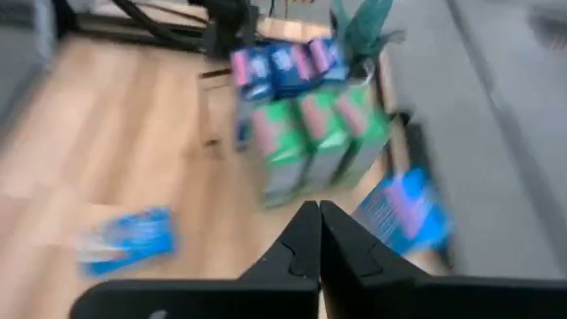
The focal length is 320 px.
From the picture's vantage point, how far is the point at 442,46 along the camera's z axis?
7.382ft

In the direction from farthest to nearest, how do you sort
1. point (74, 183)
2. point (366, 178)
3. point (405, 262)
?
point (74, 183)
point (366, 178)
point (405, 262)

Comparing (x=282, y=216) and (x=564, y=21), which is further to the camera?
(x=564, y=21)

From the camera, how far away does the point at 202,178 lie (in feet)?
1.931

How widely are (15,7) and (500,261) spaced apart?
6.365ft

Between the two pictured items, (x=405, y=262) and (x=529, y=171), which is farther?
(x=529, y=171)

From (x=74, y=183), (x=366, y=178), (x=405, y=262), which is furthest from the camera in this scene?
(x=74, y=183)

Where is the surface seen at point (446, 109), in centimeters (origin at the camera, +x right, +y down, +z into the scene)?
(97.9, -29.9, 192.2)

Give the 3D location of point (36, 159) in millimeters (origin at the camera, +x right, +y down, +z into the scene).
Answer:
(-434, 1, 559)

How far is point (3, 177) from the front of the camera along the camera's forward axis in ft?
1.754

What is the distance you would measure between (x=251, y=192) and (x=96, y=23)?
1.806 ft

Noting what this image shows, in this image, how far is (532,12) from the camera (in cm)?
265.7

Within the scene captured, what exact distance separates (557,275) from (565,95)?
4.492ft

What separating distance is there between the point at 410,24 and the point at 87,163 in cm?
239.7

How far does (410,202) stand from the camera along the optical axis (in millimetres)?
310

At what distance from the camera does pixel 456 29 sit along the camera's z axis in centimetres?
239.2

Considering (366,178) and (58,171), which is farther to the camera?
(58,171)

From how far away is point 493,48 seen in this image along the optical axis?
7.644 ft

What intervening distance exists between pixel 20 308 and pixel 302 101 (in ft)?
1.584

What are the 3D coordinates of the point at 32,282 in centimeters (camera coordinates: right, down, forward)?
(-36.5, 17.9, 46.2)

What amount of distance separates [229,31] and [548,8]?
129.07 inches

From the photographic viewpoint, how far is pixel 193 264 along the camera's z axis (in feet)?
1.668

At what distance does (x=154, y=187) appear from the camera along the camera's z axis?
1.857 feet
